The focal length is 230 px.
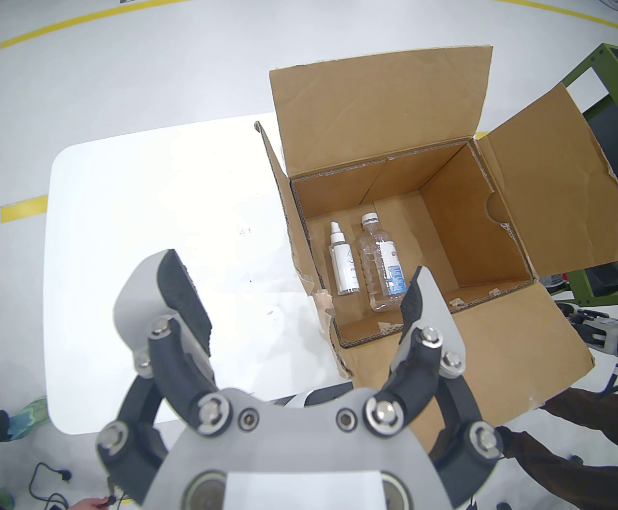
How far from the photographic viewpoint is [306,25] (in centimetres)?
141.0

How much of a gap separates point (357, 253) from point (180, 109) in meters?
1.358

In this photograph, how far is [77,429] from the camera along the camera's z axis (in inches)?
14.57

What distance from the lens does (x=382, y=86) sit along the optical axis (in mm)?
274

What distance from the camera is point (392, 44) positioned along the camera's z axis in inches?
55.75

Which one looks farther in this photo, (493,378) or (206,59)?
(206,59)

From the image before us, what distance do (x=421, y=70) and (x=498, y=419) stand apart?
40.5 cm

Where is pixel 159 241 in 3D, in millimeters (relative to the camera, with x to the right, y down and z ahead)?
(-281, -31, 451)

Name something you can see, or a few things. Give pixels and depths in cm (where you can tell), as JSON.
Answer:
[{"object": "clear plastic bottle", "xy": [381, 266]}, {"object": "white spray bottle", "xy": [343, 266], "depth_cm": 41.4}]

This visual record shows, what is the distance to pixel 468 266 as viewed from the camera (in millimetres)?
420

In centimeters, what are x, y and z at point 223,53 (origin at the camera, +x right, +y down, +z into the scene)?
(-46.9, -122.8, 132.8)

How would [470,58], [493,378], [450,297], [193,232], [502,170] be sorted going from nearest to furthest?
[493,378] → [470,58] → [502,170] → [450,297] → [193,232]

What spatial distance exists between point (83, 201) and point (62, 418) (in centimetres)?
41.8

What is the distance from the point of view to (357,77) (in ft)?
0.859

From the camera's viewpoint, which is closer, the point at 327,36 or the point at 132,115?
the point at 132,115

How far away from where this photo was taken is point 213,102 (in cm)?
124.9

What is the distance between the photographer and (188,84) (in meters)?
1.264

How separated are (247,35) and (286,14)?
0.324 m
